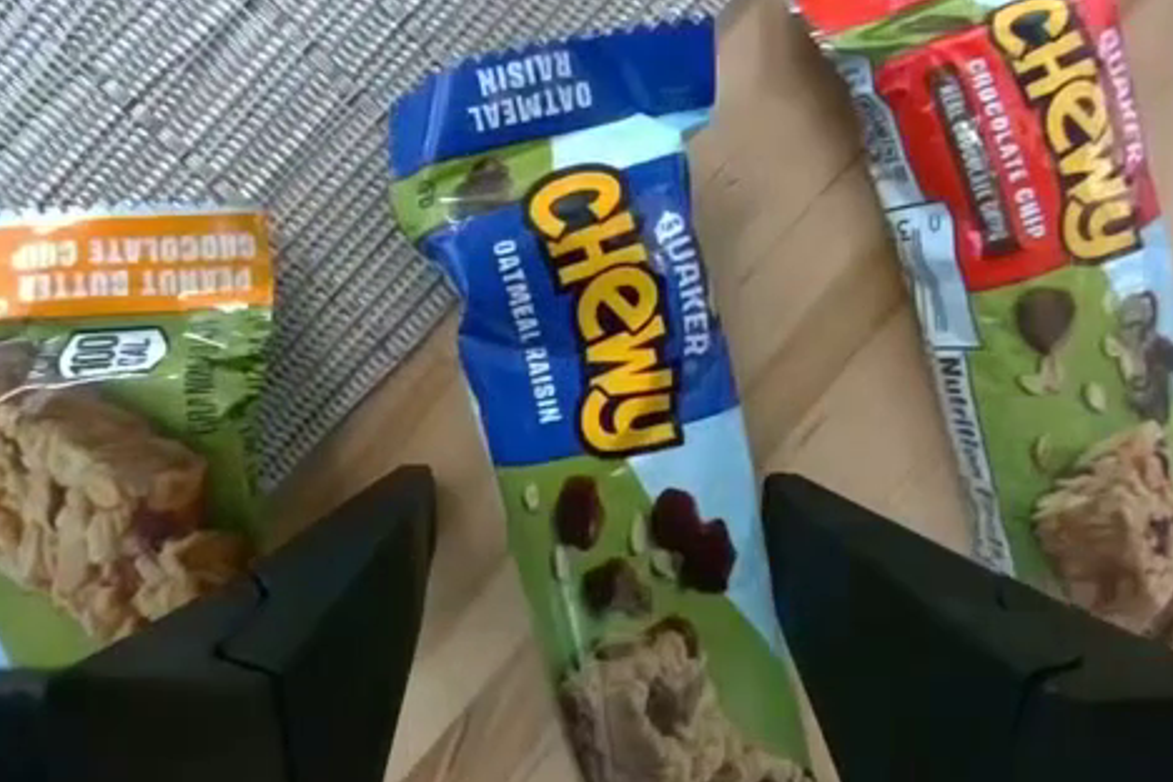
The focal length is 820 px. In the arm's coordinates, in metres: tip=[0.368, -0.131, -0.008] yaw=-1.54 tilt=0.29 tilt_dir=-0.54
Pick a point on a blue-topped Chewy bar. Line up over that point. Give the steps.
Blue-topped Chewy bar: at (580, 367)
Going straight down, the gripper lands at: (610, 515)
Gap right in the picture ≈ -0.008 m
Gap up in the picture ≈ 0.022 m
Picture right, in the arm's axes = (cos(yaw), sin(yaw)) = (cos(-1.54), sin(-1.54)) = (0.031, -1.000)
Picture up, in the arm's axes = (-sin(yaw), cos(yaw)) = (1.000, 0.031)
Move = gap right × picture right + gap up × picture up = -0.008 × (0.031, -1.000) + 0.022 × (1.000, 0.031) = (0.022, 0.009) m
Target = tip + move = (0.368, -0.131) + (0.022, 0.009) = (0.390, -0.122) m
Length of the move = √(0.022² + 0.009²) = 0.024 m
Already lined up (within 0.02 m)? 0.024 ≥ 0.02, so no
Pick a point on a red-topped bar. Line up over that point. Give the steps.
Red-topped bar: at (1031, 244)
Going straight down, the gripper lands at: (610, 515)
Gap right in the picture ≈ 0.045 m
Gap up in the picture ≈ 0.036 m
Picture right, in the arm's axes = (cos(yaw), sin(yaw)) = (cos(-1.54), sin(-1.54)) = (0.031, -1.000)
Picture up, in the arm's axes = (-sin(yaw), cos(yaw)) = (1.000, 0.031)
Move = gap right × picture right + gap up × picture up = 0.045 × (0.031, -1.000) + 0.036 × (1.000, 0.031) = (0.037, -0.044) m
Target = tip + move = (0.368, -0.131) + (0.037, -0.044) = (0.405, -0.175) m
Length of the move = √(0.037² + (-0.044)²) = 0.057 m
Already lined up (within 0.02 m)? 0.057 ≥ 0.02, so no
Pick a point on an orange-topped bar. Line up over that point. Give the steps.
Orange-topped bar: at (91, 419)
Going straight down, the gripper lands at: (610, 515)
Gap right in the picture ≈ -0.055 m
Gap up in the picture ≈ 0.019 m
Picture right, in the arm's axes = (cos(yaw), sin(yaw)) = (cos(-1.54), sin(-1.54)) = (0.031, -1.000)
Picture up, in the arm's axes = (-sin(yaw), cos(yaw)) = (1.000, 0.031)
Move = gap right × picture right + gap up × picture up = -0.055 × (0.031, -1.000) + 0.019 × (1.000, 0.031) = (0.017, 0.056) m
Target = tip + move = (0.368, -0.131) + (0.017, 0.056) = (0.385, -0.075) m
Length of the move = √(0.017² + 0.056²) = 0.059 m
Already lined up (within 0.02 m)? 0.059 ≥ 0.02, so no
